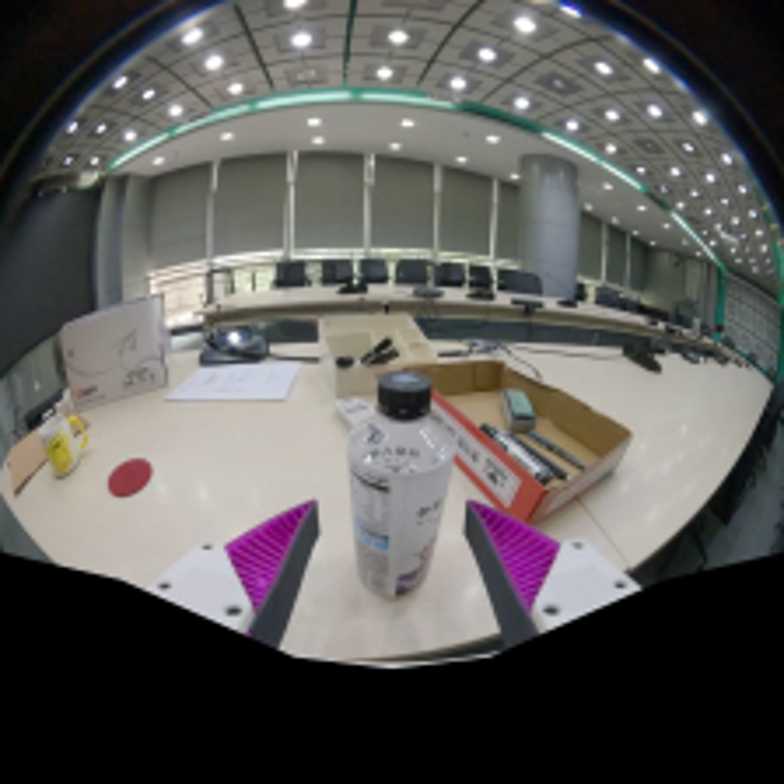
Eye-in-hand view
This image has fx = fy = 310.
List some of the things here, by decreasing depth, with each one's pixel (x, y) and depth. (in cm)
1. black office chair: [477, 274], 556.3 cm
2. black office chair: [446, 274], 504.8 cm
3. black office chair: [372, 271], 483.3 cm
4. black office chair: [407, 271], 473.4 cm
5. black office chair: [334, 271], 442.1 cm
6. black office chair: [288, 274], 434.0 cm
7. black office chair: [512, 281], 325.7 cm
8. black office chair: [607, 295], 319.0 cm
9. white box: [337, 334], 66.4 cm
10. white paper sheet: [250, 379], 63.7 cm
11. red cardboard box: [463, 393], 61.0 cm
12. black marker pen: [505, 442], 43.4 cm
13. white bottle: [400, 456], 16.5 cm

